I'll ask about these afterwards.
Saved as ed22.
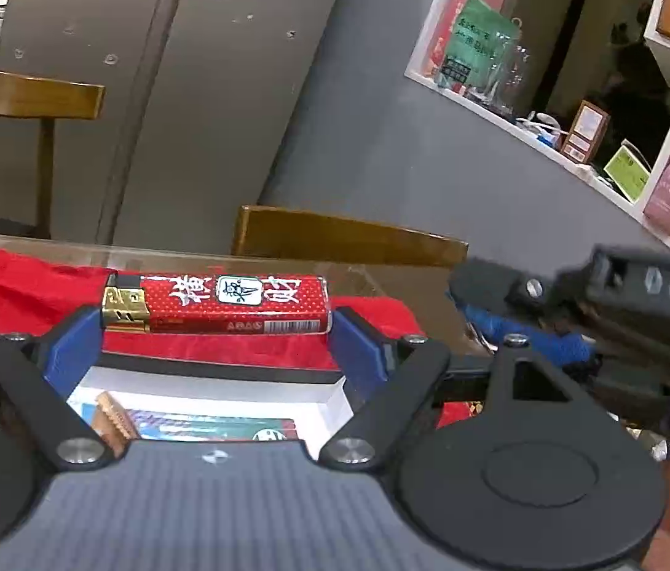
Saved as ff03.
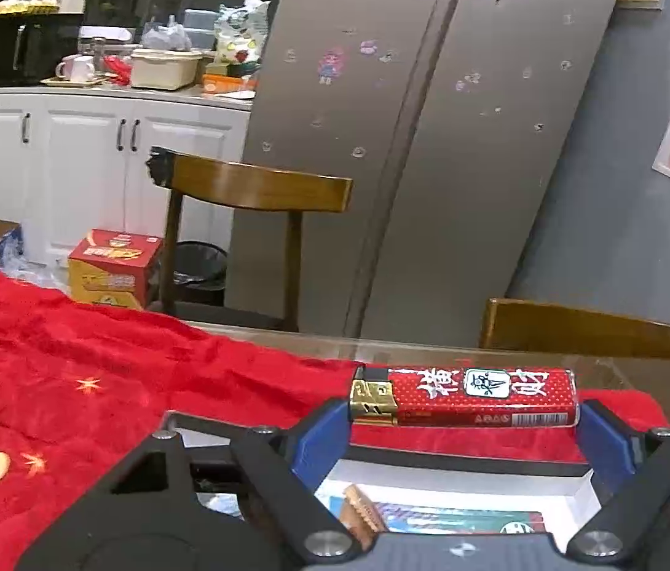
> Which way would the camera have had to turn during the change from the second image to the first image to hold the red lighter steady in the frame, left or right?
Left.
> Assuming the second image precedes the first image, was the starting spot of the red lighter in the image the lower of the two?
Yes.
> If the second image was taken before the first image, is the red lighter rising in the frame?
Yes.
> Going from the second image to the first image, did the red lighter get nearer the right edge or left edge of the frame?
Left edge.
